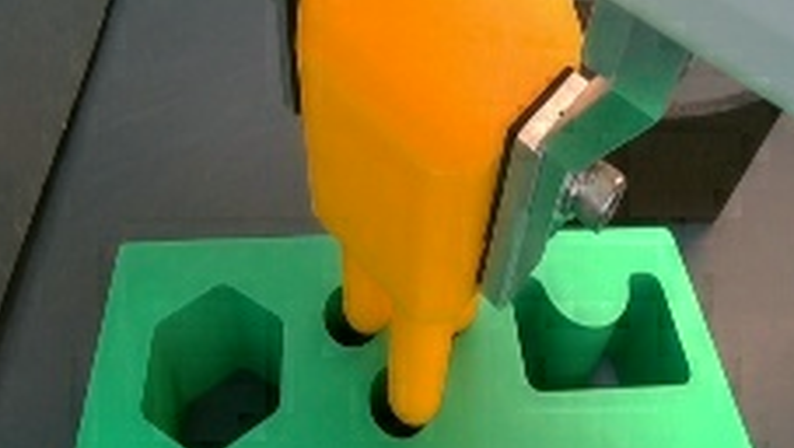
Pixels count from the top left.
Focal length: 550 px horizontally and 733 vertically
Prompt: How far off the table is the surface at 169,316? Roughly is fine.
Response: 5 cm

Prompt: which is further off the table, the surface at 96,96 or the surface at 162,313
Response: the surface at 162,313

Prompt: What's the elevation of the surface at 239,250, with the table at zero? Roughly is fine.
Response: 5 cm

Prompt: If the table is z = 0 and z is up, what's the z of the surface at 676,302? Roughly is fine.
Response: 5 cm

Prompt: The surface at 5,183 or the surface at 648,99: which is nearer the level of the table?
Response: the surface at 5,183

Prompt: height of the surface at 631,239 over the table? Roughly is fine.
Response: 5 cm

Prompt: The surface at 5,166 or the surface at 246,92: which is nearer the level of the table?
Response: the surface at 246,92

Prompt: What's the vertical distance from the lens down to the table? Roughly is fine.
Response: 22 cm

